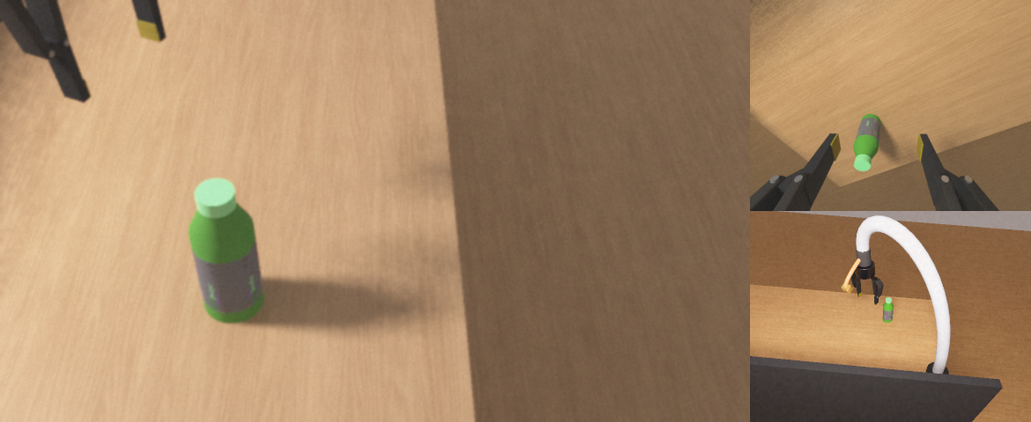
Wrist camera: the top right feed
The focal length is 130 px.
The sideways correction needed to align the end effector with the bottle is 3.3 cm to the left.
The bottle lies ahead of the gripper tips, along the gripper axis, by 9.6 cm.
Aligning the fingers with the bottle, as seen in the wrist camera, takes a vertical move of 8.0 cm down.
